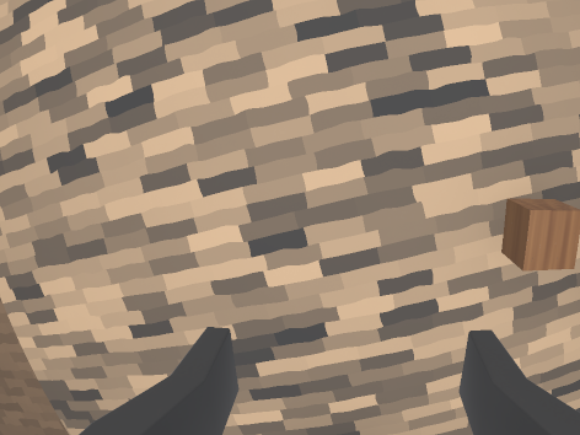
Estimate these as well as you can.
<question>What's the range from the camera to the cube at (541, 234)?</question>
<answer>15.0 cm</answer>
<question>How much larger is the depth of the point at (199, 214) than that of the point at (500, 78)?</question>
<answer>3.2 cm</answer>
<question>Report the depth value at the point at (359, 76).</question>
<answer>17.1 cm</answer>
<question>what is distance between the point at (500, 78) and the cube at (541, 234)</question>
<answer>7.2 cm</answer>
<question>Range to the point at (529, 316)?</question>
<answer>18.6 cm</answer>
